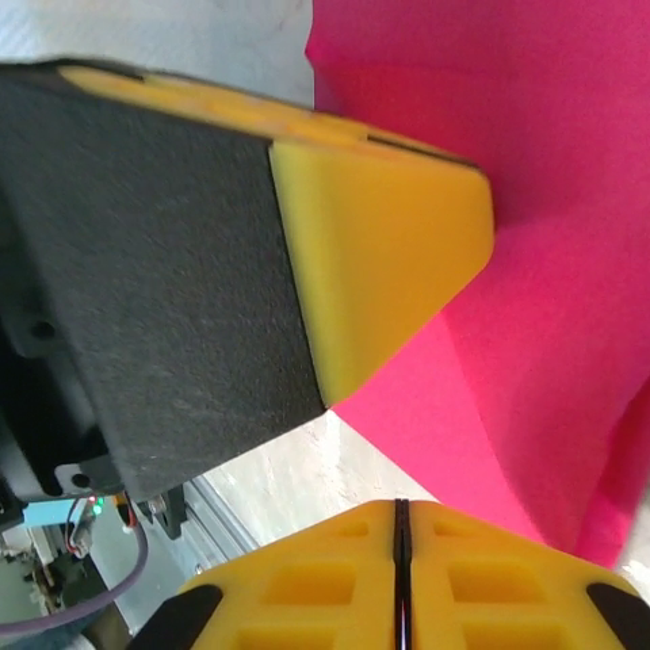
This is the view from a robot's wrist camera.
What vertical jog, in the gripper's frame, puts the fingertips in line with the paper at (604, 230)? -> Up by 4.9 centimetres
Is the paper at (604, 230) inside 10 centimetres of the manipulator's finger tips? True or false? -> True
